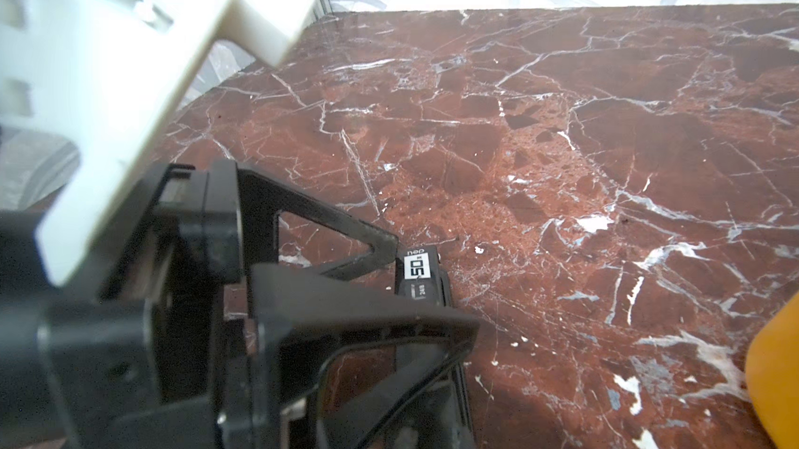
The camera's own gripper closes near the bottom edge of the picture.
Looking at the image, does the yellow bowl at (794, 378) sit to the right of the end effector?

yes

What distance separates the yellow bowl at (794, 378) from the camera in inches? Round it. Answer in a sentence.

It's 4 in away.

